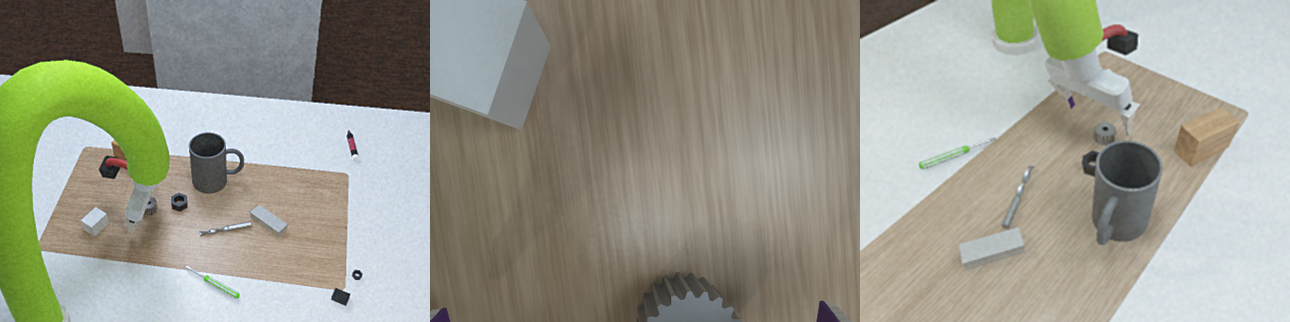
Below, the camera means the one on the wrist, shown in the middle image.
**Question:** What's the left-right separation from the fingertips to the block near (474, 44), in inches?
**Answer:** left 1.5 in

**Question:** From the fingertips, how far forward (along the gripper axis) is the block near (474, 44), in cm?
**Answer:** roughly 0.7 cm

